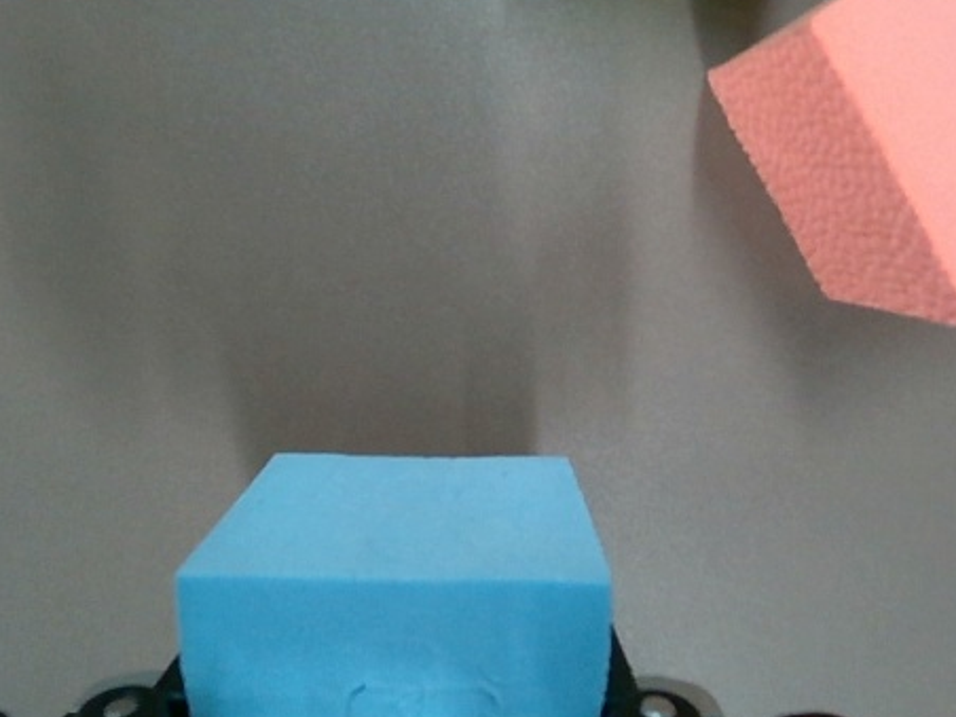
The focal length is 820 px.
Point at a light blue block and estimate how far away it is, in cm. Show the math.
Pixel: (398, 616)
Endpoints: (182, 651), (608, 651)
Apparent span = 608 - 182 = 426 px
Actual span ≈ 5.8 cm
Depth = focal length · actual span / apparent span = 820 · 5.8 / 426 = 11.2 cm
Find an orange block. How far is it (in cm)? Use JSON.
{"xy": [933, 127], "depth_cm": 13.2}
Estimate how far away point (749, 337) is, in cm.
19.7
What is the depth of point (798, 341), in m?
0.20
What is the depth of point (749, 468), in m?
0.20
